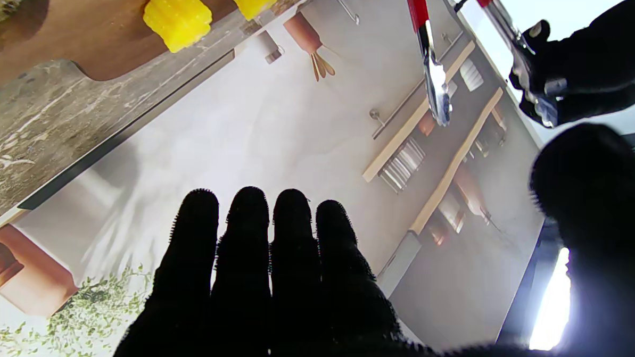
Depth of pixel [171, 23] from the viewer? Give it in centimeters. 21.9cm.
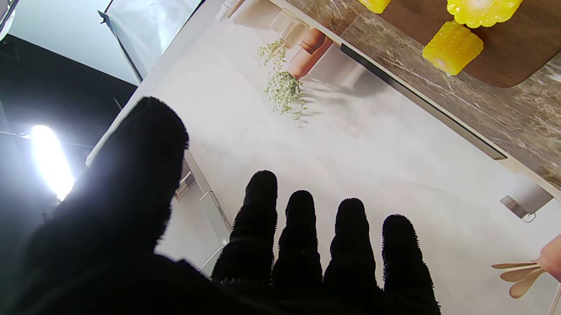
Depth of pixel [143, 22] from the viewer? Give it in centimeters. 228.0cm.
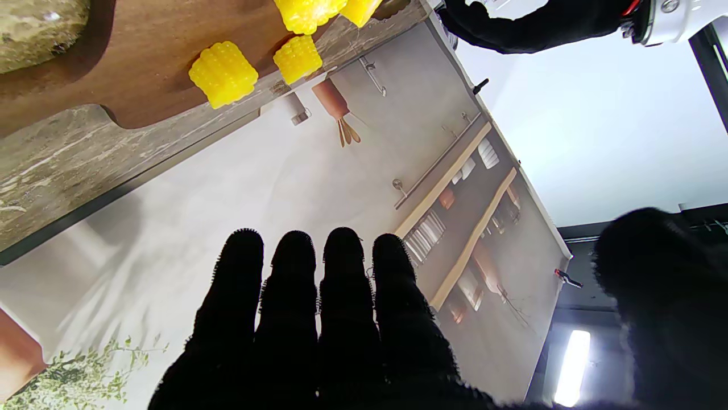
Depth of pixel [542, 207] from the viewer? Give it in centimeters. 130.4cm.
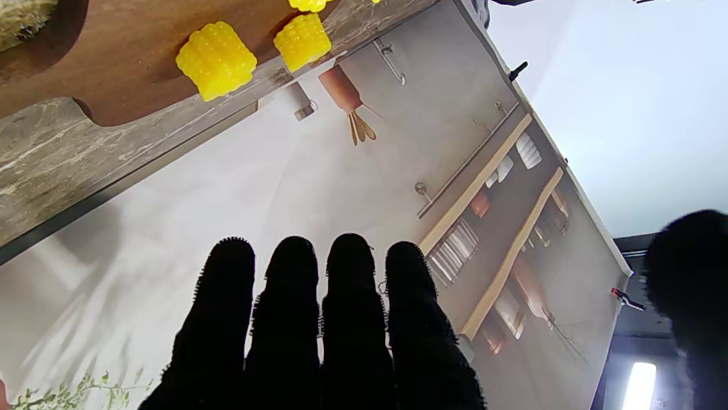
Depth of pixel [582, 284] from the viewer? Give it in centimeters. 116.2cm.
